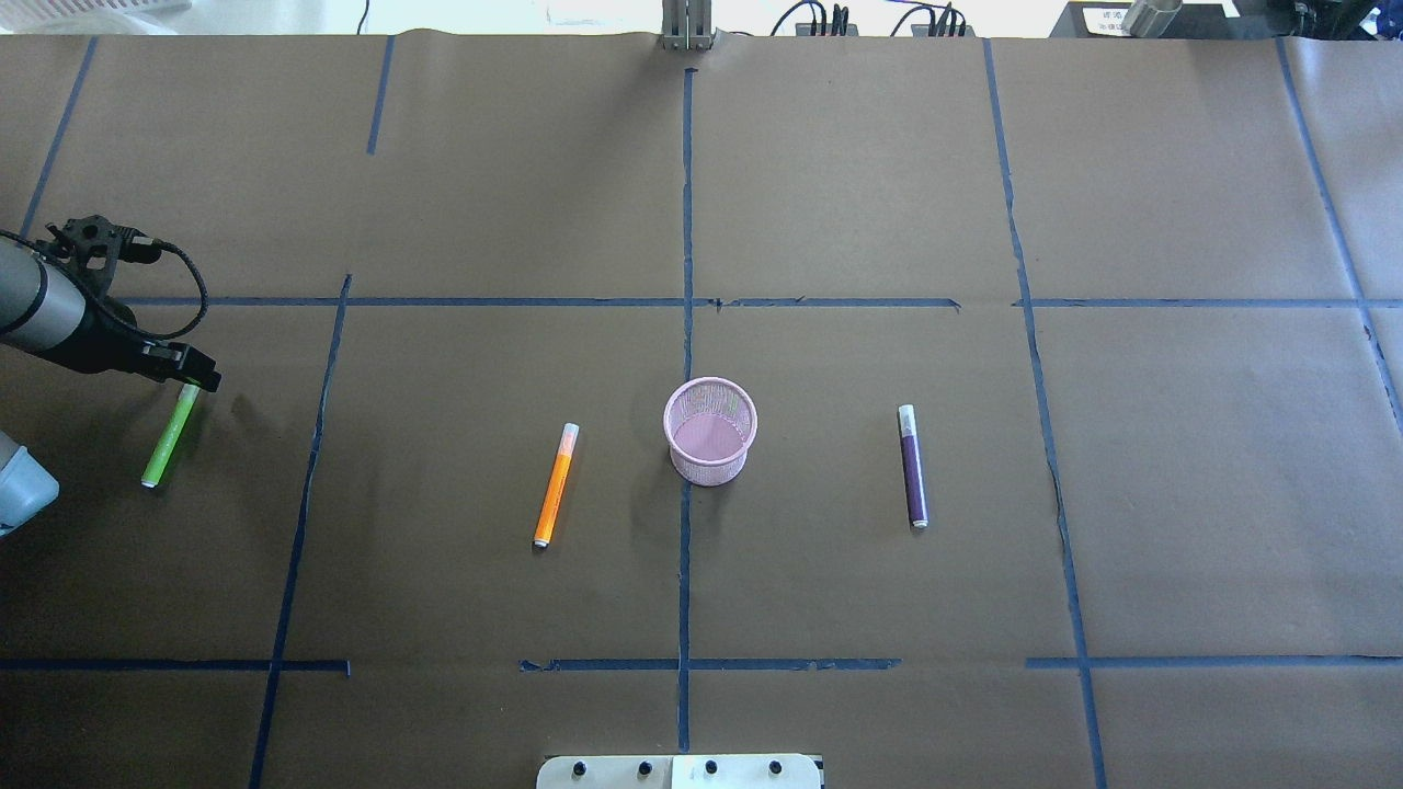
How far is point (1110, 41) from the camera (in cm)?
104.4
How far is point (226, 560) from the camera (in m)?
0.790
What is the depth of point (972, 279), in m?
0.916
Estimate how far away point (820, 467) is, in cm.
82.8
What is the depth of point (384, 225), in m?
0.933
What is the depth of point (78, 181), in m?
0.944
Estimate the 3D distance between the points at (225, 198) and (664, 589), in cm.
71.9
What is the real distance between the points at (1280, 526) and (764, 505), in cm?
54.9
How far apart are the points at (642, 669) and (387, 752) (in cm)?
25.2
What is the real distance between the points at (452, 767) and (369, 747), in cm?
8.2
